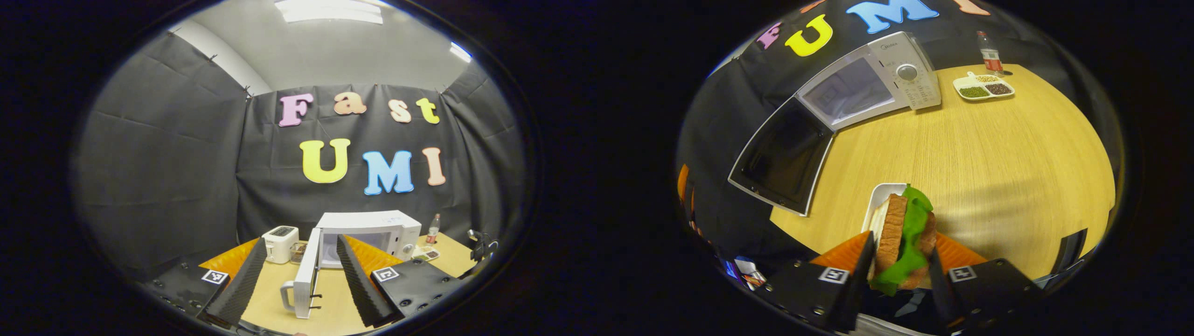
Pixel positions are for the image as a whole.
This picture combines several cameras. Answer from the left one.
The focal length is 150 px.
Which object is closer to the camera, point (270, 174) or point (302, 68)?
point (270, 174)

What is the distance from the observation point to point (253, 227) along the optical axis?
102.9cm

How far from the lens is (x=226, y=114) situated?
3.249ft

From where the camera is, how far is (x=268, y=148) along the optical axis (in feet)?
3.575

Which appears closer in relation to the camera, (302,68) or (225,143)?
(225,143)

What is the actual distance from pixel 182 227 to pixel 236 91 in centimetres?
126.4

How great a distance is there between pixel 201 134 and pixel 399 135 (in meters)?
1.366

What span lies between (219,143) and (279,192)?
1.897 ft

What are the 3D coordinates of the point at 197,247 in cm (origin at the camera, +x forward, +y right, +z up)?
(62.1, -61.2, -52.5)

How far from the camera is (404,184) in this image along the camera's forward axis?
0.834m

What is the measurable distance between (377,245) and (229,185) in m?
1.023

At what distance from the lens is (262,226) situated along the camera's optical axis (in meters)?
1.019

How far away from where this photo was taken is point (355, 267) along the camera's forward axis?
7.8 centimetres

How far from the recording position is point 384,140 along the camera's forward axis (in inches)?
36.00

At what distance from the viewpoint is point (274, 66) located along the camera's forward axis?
6.192ft

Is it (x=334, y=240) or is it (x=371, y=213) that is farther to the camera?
(x=371, y=213)

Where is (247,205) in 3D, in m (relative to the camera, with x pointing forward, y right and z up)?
(1.054, -0.395, -0.298)
